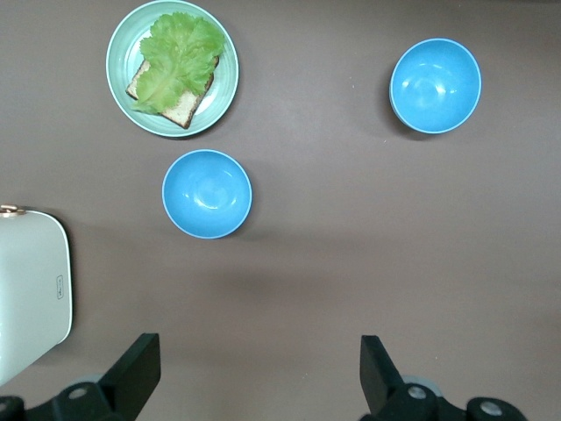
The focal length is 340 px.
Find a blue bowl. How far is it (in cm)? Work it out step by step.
Position in the image: (435, 85)
Edge pixels: (436, 39), (436, 132)
Size in pixels = 132 - 39 = 93 px
Actual size ~ 13.5 cm
Depth = focal length * actual size / size in pixels = 340 * 13.5 / 93 = 49.4 cm
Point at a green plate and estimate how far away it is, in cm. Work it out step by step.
Position in the image: (125, 57)
Edge pixels: (106, 68), (238, 68)
Size in pixels = 238 - 106 = 132 px
Actual size ~ 20.1 cm
Depth = focal length * actual size / size in pixels = 340 * 20.1 / 132 = 51.8 cm
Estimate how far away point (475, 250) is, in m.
0.582
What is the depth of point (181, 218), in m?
0.532
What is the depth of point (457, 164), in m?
0.562
